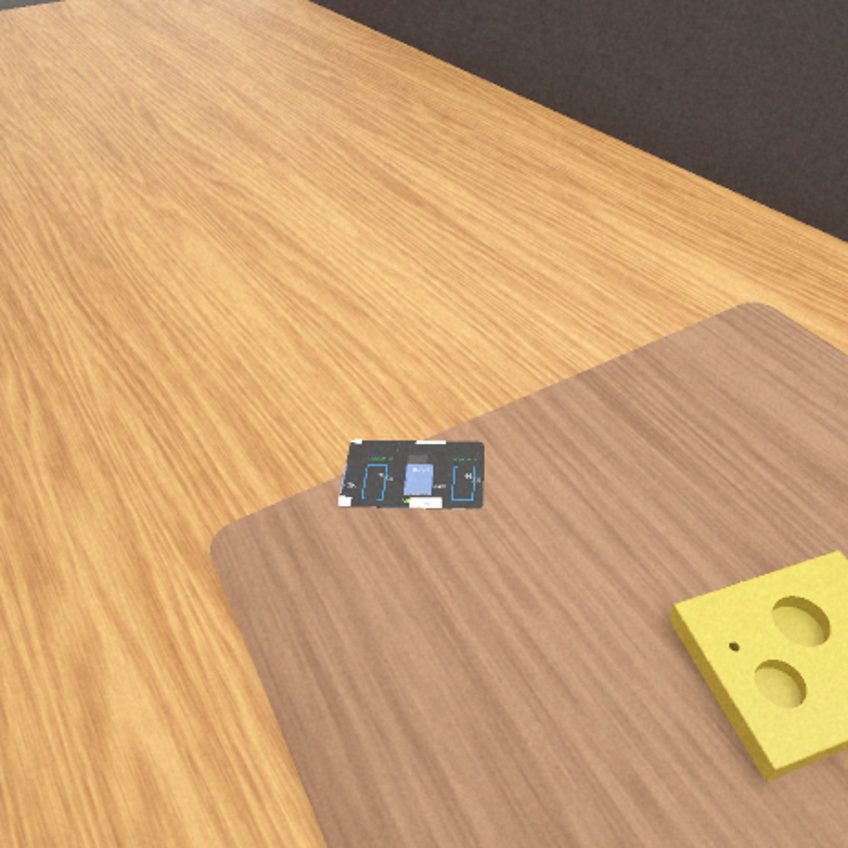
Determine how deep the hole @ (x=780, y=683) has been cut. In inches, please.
Approximately 0.3 in
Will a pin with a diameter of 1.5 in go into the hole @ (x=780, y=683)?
No
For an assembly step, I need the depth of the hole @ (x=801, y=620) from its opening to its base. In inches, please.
Approximately 0.4 in
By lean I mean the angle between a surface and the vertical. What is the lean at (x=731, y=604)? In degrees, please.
Approximately 90 deg
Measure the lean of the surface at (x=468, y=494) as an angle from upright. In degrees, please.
Approximately 90 deg
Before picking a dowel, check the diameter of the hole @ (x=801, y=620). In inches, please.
Approximately 1.1 in
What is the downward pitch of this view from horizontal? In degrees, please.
Approximately 45 deg
